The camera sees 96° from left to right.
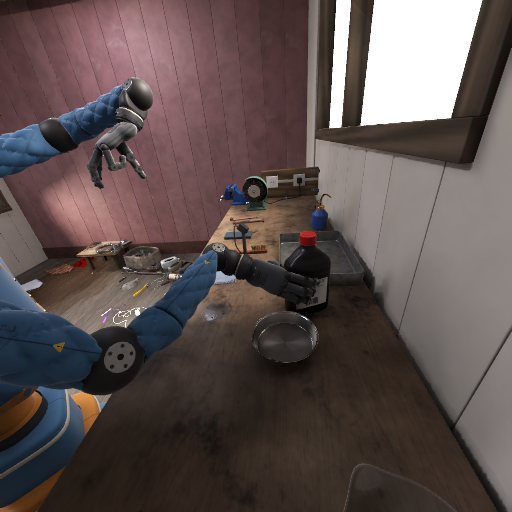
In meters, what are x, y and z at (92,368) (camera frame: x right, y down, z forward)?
(-0.212, 0.146, 0.297)

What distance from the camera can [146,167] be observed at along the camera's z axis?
2558 mm

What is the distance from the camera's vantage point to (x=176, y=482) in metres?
0.34

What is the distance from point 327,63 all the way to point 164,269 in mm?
2401

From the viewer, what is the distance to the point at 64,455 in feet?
1.88

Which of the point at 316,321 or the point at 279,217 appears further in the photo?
the point at 279,217

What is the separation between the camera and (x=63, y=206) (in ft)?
9.42

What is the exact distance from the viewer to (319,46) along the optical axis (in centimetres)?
140.5

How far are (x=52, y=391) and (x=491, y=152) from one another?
3.479ft

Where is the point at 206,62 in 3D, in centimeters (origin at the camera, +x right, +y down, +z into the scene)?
(-44.8, -175.0, 207.3)

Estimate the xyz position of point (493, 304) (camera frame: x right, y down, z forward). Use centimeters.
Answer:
(32.5, 6.6, 31.3)

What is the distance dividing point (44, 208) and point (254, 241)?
10.760ft

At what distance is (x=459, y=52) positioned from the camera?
44.3 cm

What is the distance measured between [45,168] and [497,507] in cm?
388.2

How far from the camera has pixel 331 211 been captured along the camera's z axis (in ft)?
4.25

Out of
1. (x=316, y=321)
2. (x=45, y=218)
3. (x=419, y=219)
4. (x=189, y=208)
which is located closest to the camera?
(x=419, y=219)

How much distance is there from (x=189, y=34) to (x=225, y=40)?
1.042 feet

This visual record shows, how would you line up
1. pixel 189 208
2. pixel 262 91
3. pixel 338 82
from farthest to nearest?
pixel 189 208, pixel 262 91, pixel 338 82

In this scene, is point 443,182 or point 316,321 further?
point 316,321

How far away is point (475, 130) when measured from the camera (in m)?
0.32

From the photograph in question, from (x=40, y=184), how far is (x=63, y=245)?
818mm

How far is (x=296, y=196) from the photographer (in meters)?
1.76

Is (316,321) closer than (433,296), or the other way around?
(433,296)
